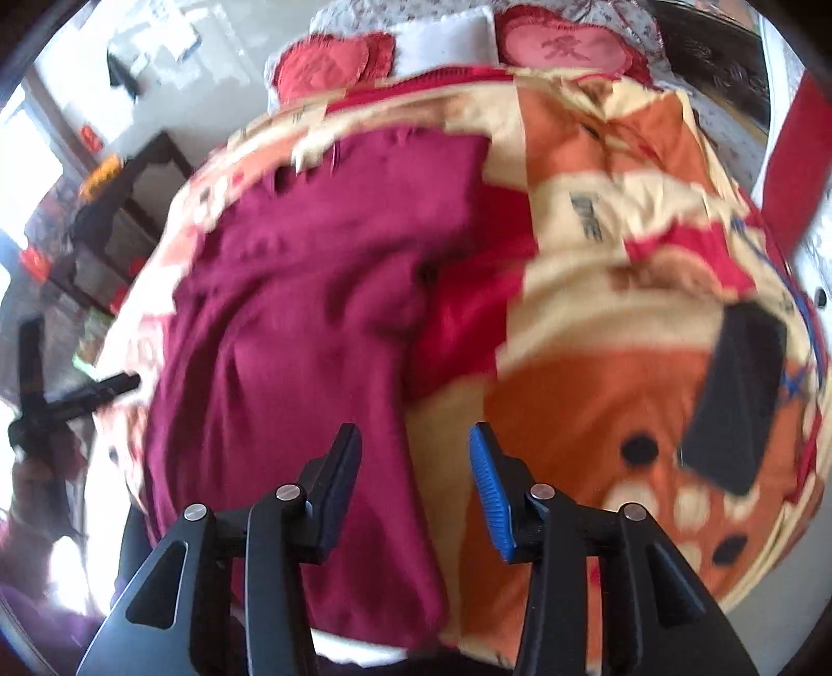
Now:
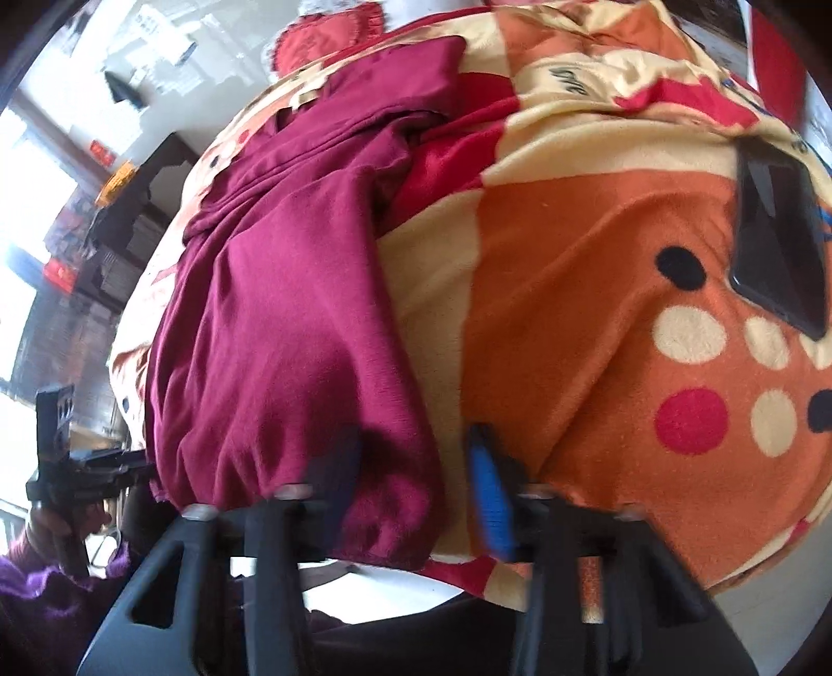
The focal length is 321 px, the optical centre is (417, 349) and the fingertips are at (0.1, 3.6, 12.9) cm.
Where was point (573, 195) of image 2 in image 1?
[570, 383]
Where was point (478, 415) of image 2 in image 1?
[474, 559]
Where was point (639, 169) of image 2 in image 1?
[634, 349]
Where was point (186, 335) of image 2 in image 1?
[193, 427]
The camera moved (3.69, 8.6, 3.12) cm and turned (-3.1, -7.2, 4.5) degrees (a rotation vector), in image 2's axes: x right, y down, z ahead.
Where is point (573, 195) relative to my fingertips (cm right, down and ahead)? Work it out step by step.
In image 1: (570, 383)
Lens distortion: too large to triangulate
Estimated depth ≈ 14.7 cm
Right of the camera ≈ 8.6 cm
Down from the camera ≈ -8.5 cm
From the fingertips = (right, down, depth) - fingertips = (8.6, -8.5, 14.7) - (0.1, 3.6, 12.9) = (8.5, -12.1, 1.8) cm
If I closed now, would that point be between the fingertips? no
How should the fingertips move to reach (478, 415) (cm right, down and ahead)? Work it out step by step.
In image 1: (474, 559)
Lens distortion: too large to triangulate
Estimated depth ≈ 12.1 cm
Right of the camera ≈ 2.4 cm
Down from the camera ≈ 2.6 cm
From the fingertips = (right, down, depth) - fingertips = (2.4, 2.6, 12.1) - (0.1, 3.6, 12.9) = (2.3, -1.0, -0.8) cm
If I closed now, would that point be between the fingertips? maybe
